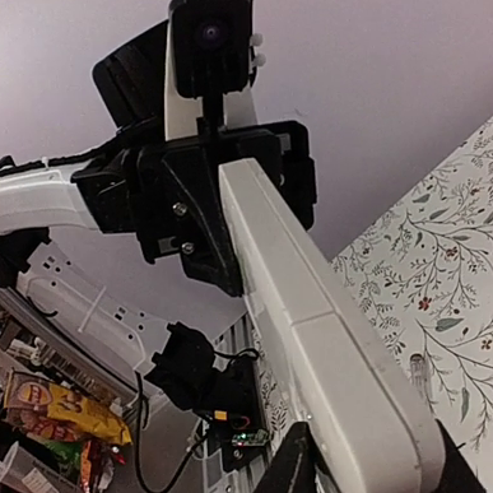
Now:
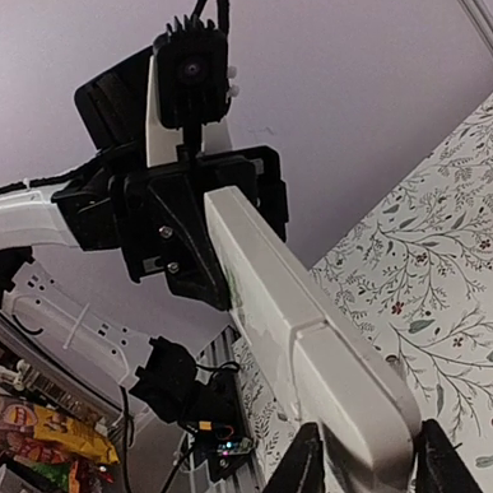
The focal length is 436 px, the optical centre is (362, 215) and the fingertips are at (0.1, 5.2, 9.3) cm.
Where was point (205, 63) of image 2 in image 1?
[225, 26]
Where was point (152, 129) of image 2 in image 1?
[170, 100]
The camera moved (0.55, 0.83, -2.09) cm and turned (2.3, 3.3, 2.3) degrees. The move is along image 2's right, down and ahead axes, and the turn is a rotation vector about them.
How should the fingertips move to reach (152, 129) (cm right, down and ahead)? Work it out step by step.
In image 1: (170, 100)
Lens distortion: too large to triangulate
Depth by eye ≈ 21.8 cm
Right of the camera ≈ -11.6 cm
Down from the camera ≈ -4.8 cm
Offset = (right, down, depth) - fingertips = (-11.6, -4.8, 21.8) - (0.1, 5.2, 9.3) = (-11.7, -10.0, 12.5) cm
If I closed now, would that point be between the fingertips? no
